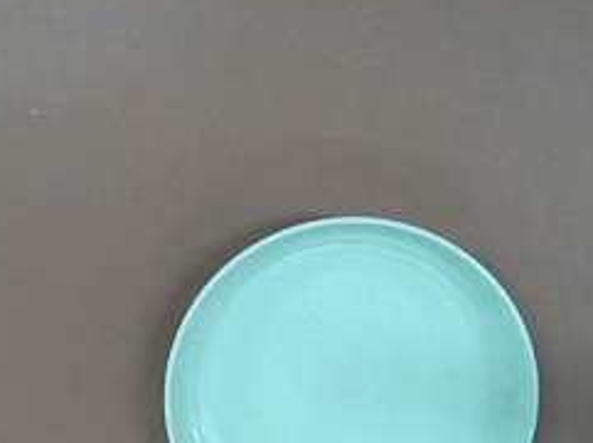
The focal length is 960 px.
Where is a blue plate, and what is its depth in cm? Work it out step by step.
Position in the image: (355, 367)
Endpoints: (166, 396), (537, 396)
Size in the image = 537 − 166 = 371 px
Real size ≈ 19.7 cm
Depth = focal length × real size ÷ size in the image = 960 × 19.7 ÷ 371 = 51.0 cm
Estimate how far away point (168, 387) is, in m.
0.509
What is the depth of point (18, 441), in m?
0.550
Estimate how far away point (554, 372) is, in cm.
52.3
